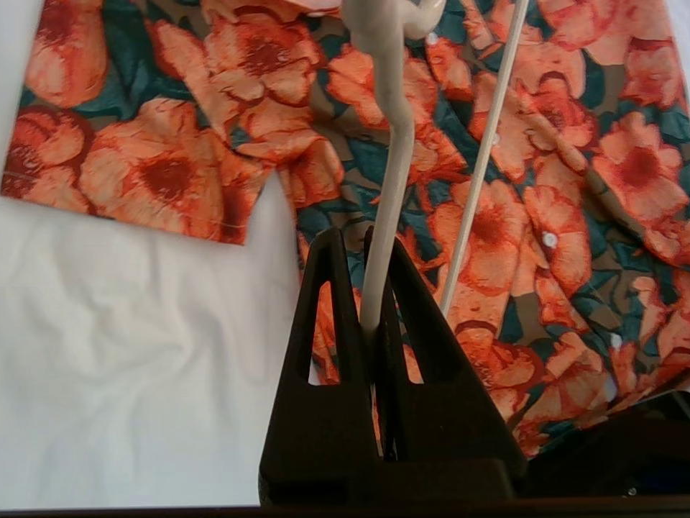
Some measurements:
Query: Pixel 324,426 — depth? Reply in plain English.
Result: 7.8cm.
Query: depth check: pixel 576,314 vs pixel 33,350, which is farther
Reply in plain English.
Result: Pixel 576,314.
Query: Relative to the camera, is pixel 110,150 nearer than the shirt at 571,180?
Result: Yes
